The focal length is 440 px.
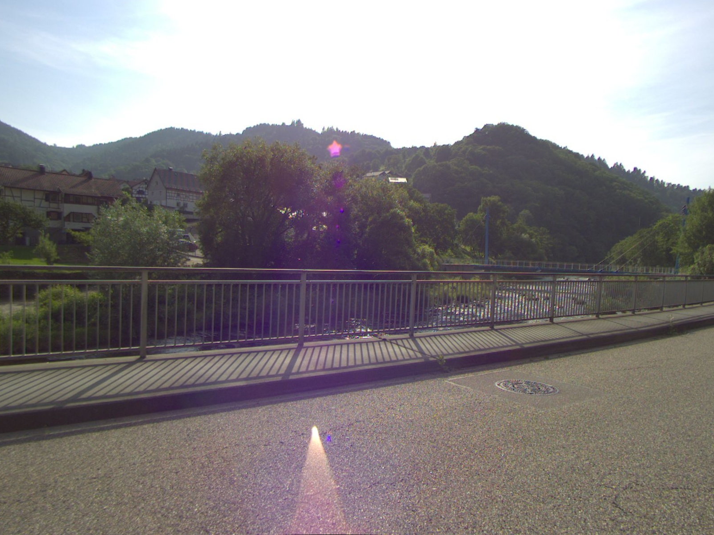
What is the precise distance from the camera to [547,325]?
1021cm

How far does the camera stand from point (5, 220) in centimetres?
4968

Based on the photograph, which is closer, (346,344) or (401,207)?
(346,344)

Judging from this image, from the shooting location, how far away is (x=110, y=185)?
224 feet

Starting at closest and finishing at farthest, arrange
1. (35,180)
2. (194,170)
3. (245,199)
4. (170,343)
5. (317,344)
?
(170,343)
(317,344)
(245,199)
(194,170)
(35,180)

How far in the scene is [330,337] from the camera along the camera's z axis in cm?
763

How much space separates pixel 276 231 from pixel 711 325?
42845 millimetres

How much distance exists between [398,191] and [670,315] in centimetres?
5323

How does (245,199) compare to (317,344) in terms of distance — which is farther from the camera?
(245,199)

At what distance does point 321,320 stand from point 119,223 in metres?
27.3

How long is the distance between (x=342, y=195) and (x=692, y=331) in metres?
41.8

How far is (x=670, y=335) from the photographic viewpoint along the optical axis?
10.9 meters

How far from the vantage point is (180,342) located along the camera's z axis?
608 centimetres

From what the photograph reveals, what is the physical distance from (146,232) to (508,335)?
2867cm

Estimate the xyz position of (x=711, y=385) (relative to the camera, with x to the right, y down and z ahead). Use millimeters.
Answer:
(4789, 1536, 6184)

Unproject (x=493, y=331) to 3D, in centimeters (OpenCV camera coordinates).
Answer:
(279, 126, 918)

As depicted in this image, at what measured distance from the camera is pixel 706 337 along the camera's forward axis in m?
10.7

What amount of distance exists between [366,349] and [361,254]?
5619 cm

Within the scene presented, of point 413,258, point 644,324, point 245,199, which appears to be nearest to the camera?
point 644,324

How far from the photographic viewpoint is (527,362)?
289 inches

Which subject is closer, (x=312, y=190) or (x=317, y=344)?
(x=317, y=344)

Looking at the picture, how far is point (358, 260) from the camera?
2383 inches

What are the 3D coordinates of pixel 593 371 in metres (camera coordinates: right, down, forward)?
(3.57, 1.51, 6.83)
